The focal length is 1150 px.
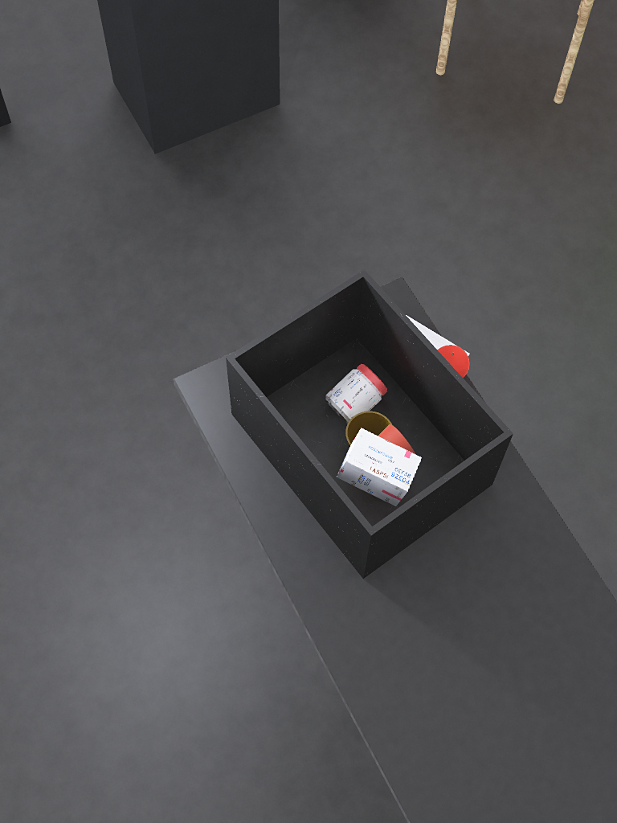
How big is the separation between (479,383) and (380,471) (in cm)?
132.3

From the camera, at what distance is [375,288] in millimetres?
2026

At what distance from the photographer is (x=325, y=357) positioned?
220.6 cm

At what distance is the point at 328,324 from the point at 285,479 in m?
0.293

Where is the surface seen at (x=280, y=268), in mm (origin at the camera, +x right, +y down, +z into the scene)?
(-80, -409, 3306)

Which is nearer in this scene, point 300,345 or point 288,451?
point 288,451

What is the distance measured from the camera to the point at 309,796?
266.6cm

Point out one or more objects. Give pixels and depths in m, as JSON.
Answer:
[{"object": "box", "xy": [379, 467], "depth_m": 1.889}]

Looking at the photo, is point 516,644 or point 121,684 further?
point 121,684

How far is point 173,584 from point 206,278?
909mm

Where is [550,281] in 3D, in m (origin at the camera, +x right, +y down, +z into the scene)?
(0.694, -0.372, 3.299)

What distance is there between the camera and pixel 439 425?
6.975 ft

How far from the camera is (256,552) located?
2.927 metres

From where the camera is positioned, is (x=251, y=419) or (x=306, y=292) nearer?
(x=251, y=419)

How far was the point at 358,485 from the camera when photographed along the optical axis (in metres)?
1.934

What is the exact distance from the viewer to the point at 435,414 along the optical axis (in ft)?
6.928

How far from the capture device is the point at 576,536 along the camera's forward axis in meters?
2.958

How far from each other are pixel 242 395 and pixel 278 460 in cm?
14.1
